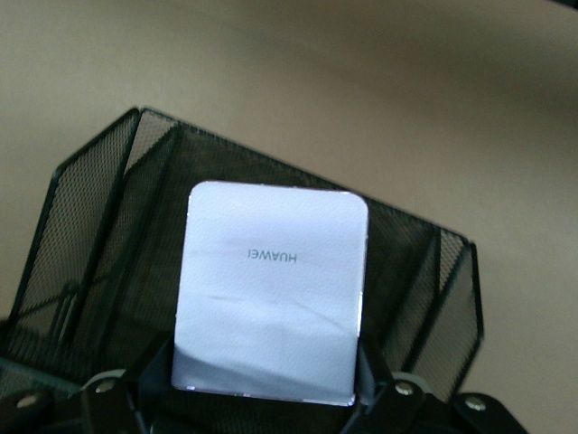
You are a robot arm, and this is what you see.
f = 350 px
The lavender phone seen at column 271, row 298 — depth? 14.1 centimeters
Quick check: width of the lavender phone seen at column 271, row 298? 7.5 centimeters
